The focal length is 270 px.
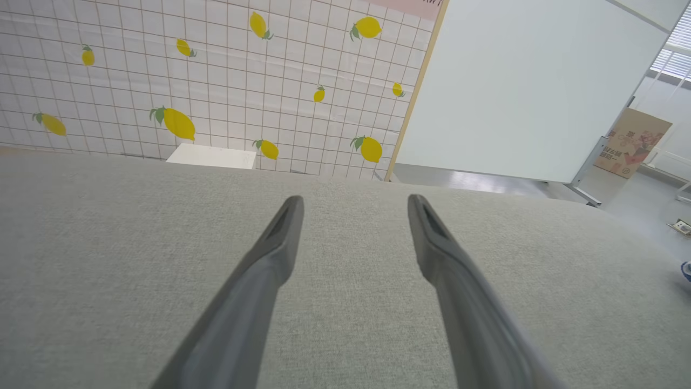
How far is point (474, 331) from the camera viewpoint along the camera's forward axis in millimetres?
57

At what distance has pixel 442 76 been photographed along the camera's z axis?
0.979 meters

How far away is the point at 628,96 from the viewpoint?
1.158 m

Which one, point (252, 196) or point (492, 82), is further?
point (492, 82)

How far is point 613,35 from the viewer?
0.996 m

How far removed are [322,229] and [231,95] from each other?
2.079 feet

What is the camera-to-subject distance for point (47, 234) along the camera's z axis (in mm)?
200

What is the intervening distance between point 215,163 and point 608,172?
9.547 feet

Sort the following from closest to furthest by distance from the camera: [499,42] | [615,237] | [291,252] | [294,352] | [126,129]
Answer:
1. [291,252]
2. [294,352]
3. [615,237]
4. [126,129]
5. [499,42]

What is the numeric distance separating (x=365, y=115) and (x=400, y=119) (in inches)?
4.74

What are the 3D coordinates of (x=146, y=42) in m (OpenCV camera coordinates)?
(-0.491, -0.354, 0.642)

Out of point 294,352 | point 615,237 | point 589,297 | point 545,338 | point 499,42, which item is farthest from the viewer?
point 499,42

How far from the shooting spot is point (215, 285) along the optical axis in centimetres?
19.2

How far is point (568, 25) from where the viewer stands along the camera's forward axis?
947mm

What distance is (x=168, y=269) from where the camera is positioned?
0.195 meters

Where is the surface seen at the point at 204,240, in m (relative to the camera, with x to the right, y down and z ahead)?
(-0.119, 0.048, 0.226)

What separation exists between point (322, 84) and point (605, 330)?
751mm

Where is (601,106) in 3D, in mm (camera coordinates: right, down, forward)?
(1202, -362, 1173)

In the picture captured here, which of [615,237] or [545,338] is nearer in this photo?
[545,338]

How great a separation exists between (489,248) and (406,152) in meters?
0.870

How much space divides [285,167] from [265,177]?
1.809 ft

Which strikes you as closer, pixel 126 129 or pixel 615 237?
pixel 615 237

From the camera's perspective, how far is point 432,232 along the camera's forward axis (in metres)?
0.083
